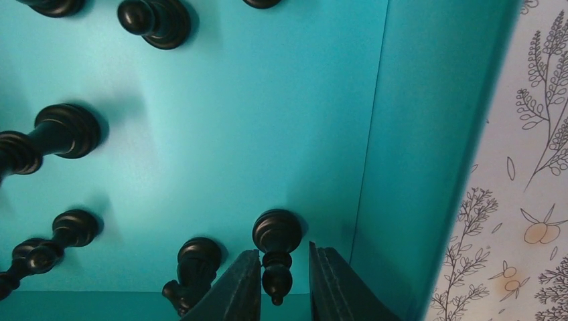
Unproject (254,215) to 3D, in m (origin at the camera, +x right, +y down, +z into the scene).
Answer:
(-0.012, 0.021, 0.115)

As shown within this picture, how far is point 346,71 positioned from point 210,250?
0.282 ft

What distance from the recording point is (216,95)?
0.097m

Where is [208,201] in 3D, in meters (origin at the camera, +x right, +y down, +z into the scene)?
(-0.030, 0.015, 0.112)

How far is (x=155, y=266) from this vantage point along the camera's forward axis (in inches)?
4.90

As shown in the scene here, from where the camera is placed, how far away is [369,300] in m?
0.060

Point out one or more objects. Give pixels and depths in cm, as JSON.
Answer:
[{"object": "black pawn", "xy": [276, 231], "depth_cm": 10.7}]

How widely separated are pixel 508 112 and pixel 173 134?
119mm

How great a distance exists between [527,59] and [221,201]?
0.118 metres

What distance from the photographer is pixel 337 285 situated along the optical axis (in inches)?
2.65

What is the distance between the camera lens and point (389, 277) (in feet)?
0.242

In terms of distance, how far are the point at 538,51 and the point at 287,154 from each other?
9.0 centimetres

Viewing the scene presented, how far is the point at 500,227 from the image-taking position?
0.399ft

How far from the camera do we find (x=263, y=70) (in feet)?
0.306

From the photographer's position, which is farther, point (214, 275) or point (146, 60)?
point (214, 275)

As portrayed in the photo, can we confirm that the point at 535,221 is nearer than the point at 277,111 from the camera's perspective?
No

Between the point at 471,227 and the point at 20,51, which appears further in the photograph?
the point at 471,227

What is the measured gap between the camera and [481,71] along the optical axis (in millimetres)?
40
